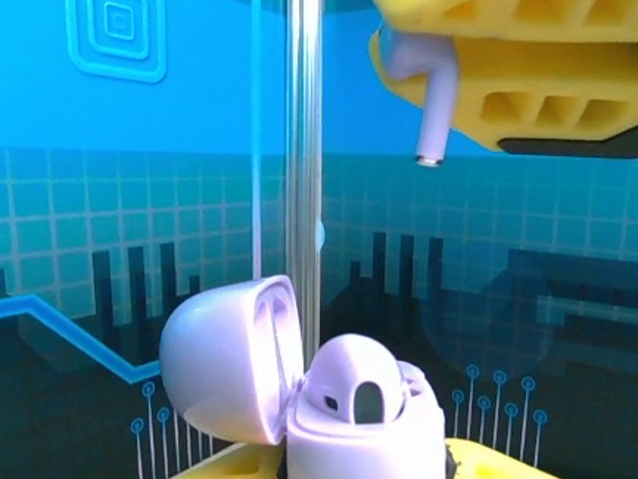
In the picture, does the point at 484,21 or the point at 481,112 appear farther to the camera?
the point at 481,112

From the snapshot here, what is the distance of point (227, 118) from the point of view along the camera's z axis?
0.752m

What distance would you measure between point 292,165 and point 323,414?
0.781m

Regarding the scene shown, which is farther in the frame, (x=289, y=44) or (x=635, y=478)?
(x=289, y=44)

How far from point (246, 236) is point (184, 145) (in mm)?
156

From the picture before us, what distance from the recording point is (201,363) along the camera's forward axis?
0.070 metres

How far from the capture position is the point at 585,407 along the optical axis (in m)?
0.645

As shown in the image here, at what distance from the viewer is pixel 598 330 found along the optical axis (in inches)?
24.78

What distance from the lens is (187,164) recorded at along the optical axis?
70.9cm

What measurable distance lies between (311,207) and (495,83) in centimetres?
72.6

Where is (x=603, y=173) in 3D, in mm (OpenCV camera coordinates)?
(313, -73, 613)

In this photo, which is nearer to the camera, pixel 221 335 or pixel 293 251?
pixel 221 335

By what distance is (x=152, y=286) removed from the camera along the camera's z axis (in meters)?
0.681

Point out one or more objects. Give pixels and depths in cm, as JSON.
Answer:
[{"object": "purple earbud", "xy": [429, 98], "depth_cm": 11.6}]

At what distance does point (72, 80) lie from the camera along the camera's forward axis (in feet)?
1.935

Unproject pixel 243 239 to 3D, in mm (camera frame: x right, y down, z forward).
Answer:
(-101, 1, 792)

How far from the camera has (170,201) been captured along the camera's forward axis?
0.691 m

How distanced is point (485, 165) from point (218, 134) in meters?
0.336
